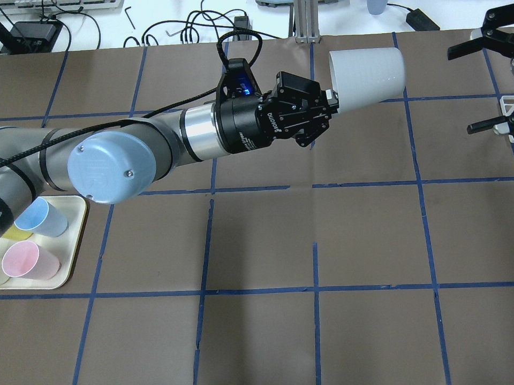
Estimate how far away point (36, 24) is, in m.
1.247
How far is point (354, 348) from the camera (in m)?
0.735
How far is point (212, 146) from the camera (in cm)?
50.1
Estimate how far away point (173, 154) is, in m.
0.485
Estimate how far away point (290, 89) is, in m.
0.455
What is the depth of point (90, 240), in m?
0.861
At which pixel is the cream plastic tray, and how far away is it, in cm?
(65, 246), 85.2 cm
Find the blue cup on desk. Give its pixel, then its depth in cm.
(375, 7), 117.9 cm
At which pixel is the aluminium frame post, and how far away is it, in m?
(307, 21), 0.997 m
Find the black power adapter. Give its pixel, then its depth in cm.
(418, 20), 115.5 cm
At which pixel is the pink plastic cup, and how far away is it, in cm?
(23, 259), 80.5 cm
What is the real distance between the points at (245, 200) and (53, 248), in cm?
44.7
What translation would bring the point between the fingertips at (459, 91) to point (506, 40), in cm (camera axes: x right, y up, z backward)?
4.0, 4.7, 2.5
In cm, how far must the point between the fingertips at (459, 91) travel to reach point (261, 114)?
24.1
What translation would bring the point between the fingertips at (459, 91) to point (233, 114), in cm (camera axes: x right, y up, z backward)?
-26.7, -1.4, -6.0
